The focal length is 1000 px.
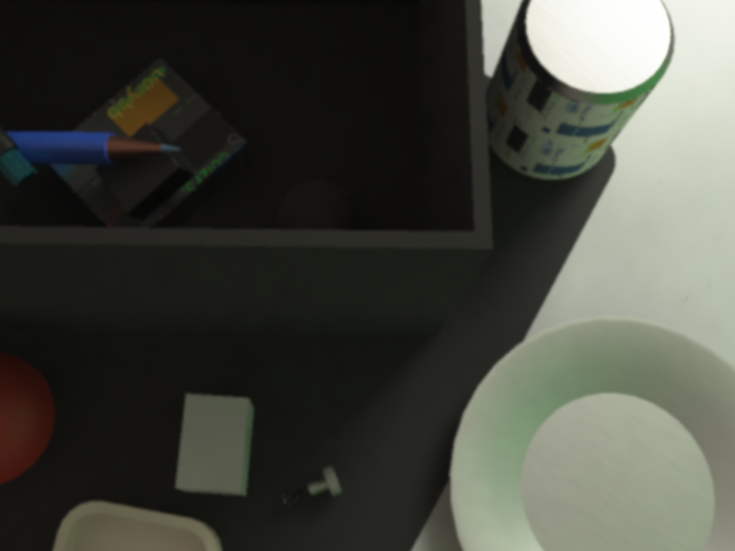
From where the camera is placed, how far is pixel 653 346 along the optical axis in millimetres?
523

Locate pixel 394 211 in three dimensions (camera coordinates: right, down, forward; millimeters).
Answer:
(14, -35, 546)

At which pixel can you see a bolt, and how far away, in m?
(316, 488), 0.501 m

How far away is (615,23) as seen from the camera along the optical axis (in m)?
0.461

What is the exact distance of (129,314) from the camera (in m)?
0.482

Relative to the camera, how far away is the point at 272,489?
51.0 centimetres

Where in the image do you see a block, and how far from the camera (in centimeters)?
(214, 445), 47.5 centimeters

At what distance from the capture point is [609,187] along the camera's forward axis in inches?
22.01

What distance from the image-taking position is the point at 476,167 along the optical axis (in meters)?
0.376

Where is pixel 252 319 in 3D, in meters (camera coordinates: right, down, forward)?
(-0.056, 0.021, 0.492)

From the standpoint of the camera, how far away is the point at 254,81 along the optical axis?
0.560 m

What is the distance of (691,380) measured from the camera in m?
0.522
